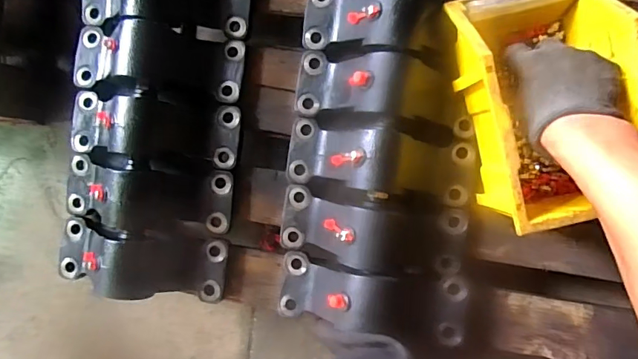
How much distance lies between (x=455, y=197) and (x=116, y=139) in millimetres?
406

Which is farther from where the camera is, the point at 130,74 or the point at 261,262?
the point at 261,262

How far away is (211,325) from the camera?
2.443 feet

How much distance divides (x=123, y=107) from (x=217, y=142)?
0.384ft

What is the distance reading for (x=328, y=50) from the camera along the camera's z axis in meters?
0.586

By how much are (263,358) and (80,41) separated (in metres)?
0.534

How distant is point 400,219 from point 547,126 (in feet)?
0.976

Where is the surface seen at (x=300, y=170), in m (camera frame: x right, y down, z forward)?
(-0.023, -0.012, 0.580)

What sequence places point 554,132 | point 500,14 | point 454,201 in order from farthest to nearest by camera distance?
point 454,201
point 500,14
point 554,132

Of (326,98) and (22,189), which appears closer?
(326,98)

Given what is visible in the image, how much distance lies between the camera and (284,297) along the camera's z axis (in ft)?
1.880

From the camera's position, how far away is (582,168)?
40.0 centimetres

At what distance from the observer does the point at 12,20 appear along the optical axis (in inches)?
27.79

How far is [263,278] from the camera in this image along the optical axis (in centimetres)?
60.8

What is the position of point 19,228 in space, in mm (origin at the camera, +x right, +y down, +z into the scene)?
(-524, 87, 804)

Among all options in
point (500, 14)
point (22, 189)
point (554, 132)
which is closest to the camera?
point (554, 132)

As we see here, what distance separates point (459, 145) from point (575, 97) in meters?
0.148

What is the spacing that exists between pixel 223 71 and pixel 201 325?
16.30 inches

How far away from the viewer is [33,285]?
82.2 centimetres

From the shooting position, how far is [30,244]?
0.813m

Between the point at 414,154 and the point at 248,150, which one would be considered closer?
the point at 414,154

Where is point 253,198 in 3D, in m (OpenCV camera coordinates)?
(-0.086, 0.025, 0.605)

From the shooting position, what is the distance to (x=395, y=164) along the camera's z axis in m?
0.509
